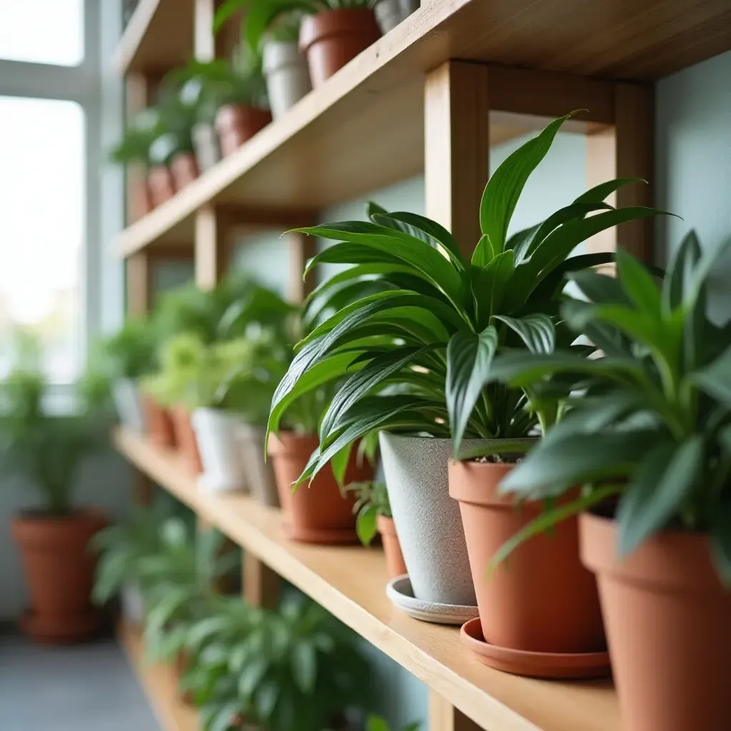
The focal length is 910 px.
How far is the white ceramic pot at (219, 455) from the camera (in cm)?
168.4
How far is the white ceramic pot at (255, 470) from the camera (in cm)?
150.2
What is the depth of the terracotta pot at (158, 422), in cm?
244.7
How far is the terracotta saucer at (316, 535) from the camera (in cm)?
126.2
